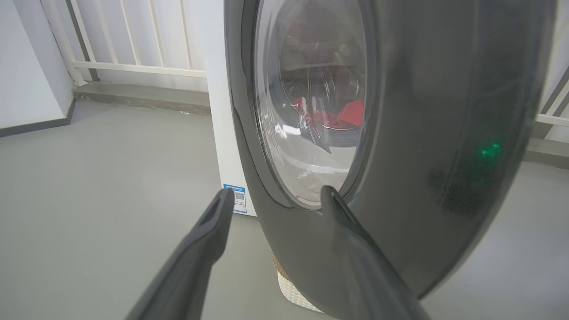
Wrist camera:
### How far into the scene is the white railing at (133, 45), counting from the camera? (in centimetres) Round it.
approx. 130 centimetres

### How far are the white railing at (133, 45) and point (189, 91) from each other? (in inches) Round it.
approx. 16 inches

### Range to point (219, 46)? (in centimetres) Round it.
approx. 43 centimetres

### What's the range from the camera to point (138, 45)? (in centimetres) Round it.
approx. 131 centimetres

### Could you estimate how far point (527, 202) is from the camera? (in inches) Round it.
approx. 36 inches

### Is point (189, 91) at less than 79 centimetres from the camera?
no

